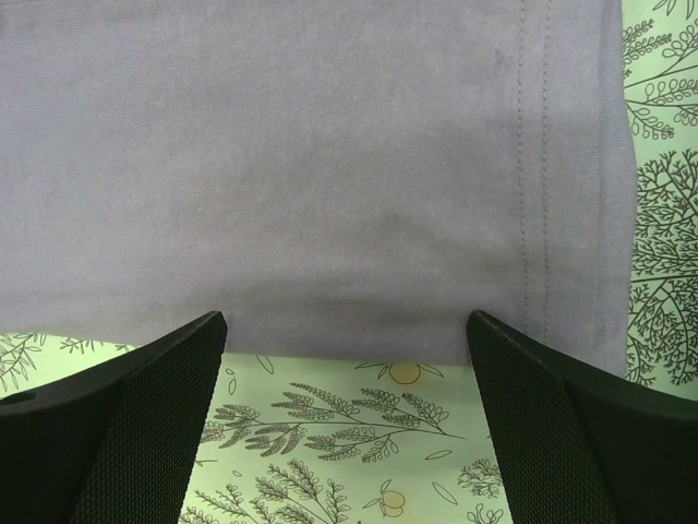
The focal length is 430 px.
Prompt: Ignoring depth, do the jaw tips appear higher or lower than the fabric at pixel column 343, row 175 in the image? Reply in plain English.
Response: In the image, the jaw tips appear lower than the fabric at pixel column 343, row 175.

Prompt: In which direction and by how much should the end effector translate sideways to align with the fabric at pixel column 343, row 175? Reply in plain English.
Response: About 1 millimeter left, I think.

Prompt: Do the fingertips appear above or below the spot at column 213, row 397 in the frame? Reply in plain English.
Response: In the frame, the fingertips are above the spot at column 213, row 397.

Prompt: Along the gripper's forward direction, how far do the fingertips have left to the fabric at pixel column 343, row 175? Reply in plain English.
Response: Around 37 millimeters forward.

